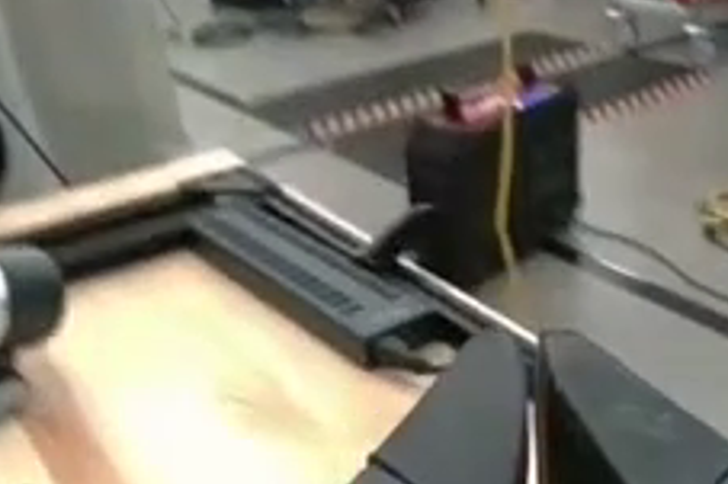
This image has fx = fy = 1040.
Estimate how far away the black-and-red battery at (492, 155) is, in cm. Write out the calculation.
Actual size ≈ 45.1 cm
Endpoints: (492, 88), (492, 274)
Apparent size = 274 - 88 = 186 px
Distance from the camera = focal length * actual size / apparent size = 1040 * 45.1 / 186 = 252.2 cm
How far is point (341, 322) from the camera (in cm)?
60.3
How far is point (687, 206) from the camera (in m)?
2.948
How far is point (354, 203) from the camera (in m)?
3.088
